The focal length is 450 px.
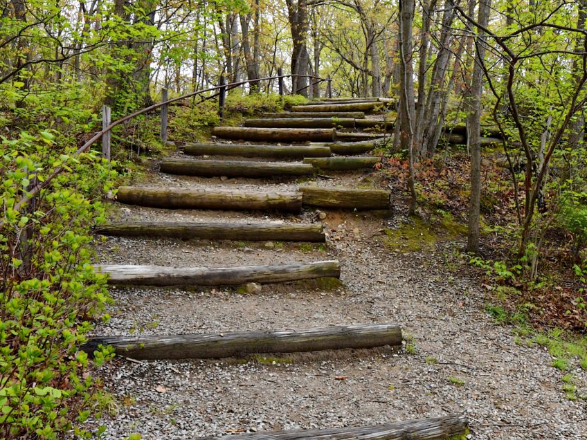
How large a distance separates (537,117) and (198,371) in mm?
6589

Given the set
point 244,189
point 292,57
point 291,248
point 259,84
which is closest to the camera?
point 291,248

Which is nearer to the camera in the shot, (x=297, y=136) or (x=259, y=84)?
(x=297, y=136)

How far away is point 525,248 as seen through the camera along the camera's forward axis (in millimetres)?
5644

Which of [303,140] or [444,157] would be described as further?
[303,140]

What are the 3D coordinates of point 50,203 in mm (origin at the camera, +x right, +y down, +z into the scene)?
(-1710, -119, 3102)

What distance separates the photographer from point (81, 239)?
2.49m

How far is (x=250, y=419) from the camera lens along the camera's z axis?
10.3 feet

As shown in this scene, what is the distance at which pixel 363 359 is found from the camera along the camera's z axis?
4.07 meters

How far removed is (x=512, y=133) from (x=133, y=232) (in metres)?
5.98

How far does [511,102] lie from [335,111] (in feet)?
26.5

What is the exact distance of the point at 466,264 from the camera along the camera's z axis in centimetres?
601

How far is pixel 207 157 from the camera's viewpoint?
29.6ft

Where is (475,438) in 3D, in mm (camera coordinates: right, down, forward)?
(1295, 1553, 3205)

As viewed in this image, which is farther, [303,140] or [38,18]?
[303,140]

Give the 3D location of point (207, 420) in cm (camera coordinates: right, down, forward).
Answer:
(-59, 138, 304)

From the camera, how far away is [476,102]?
568cm

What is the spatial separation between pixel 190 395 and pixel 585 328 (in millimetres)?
4332

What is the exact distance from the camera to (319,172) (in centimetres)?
869

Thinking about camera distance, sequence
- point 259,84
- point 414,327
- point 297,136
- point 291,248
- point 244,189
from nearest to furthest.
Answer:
1. point 414,327
2. point 291,248
3. point 244,189
4. point 297,136
5. point 259,84

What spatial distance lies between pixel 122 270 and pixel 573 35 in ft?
19.4

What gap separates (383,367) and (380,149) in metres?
6.21

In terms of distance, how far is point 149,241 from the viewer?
18.8 feet
